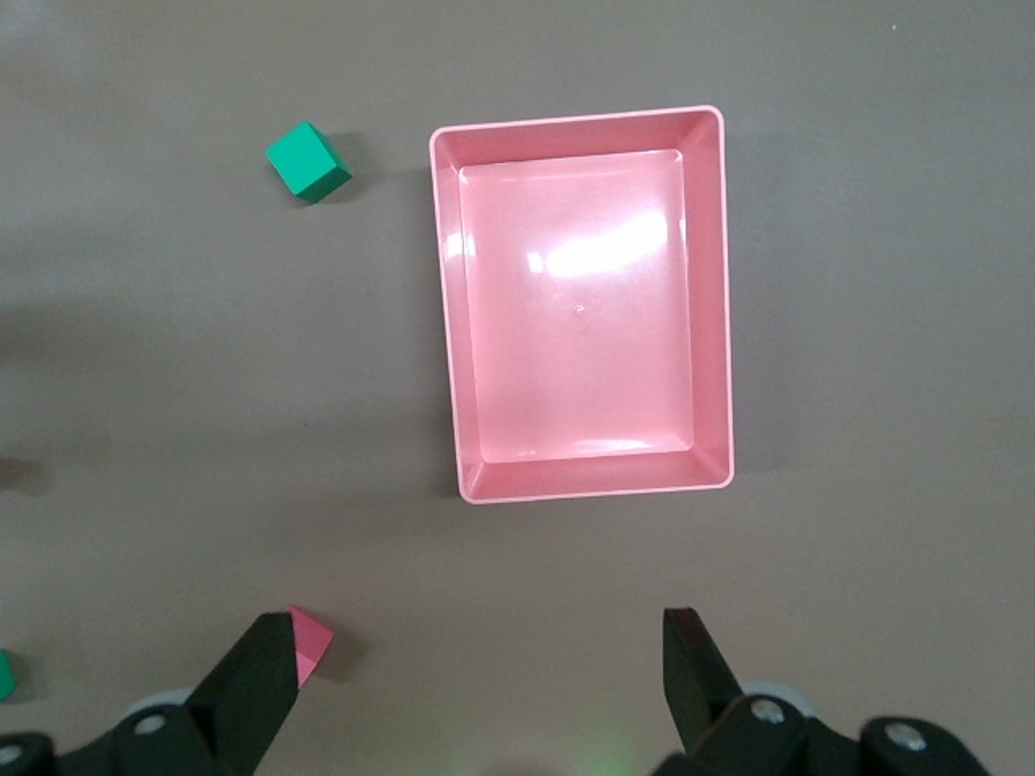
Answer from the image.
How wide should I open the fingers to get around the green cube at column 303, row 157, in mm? 55
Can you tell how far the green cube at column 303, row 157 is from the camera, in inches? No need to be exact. 22
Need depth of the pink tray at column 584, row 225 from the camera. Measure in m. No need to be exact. 0.61
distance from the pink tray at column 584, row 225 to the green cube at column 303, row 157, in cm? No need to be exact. 27
